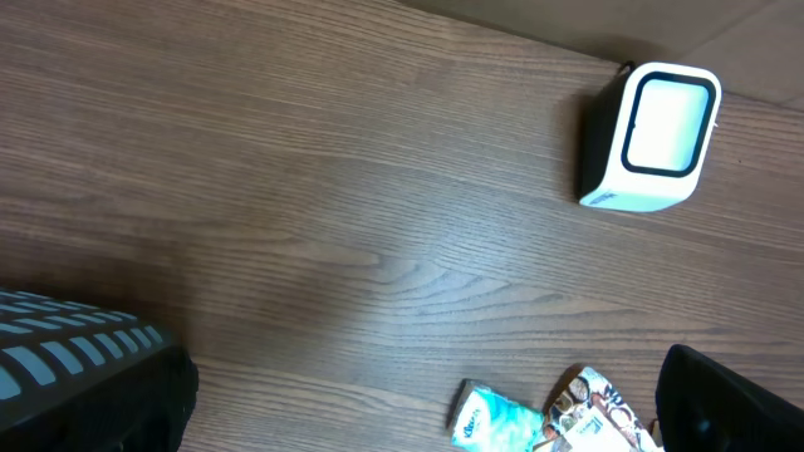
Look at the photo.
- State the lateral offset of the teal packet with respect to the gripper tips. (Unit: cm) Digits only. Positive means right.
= 8.2
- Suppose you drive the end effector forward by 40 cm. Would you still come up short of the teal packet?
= Nope.
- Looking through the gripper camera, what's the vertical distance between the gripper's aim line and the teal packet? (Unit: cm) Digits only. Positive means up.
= -24.6
